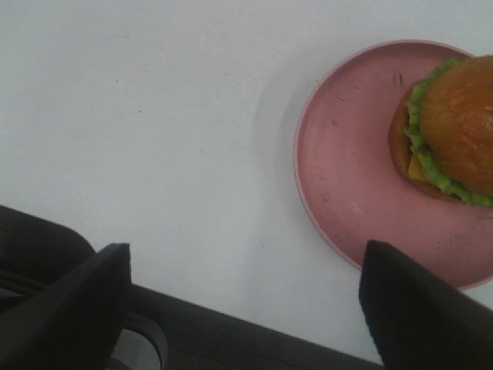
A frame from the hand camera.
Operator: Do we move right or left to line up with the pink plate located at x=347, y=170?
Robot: right
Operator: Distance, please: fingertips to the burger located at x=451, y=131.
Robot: ~19.5 cm
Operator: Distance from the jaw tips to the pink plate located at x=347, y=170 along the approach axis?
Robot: ~20.0 cm
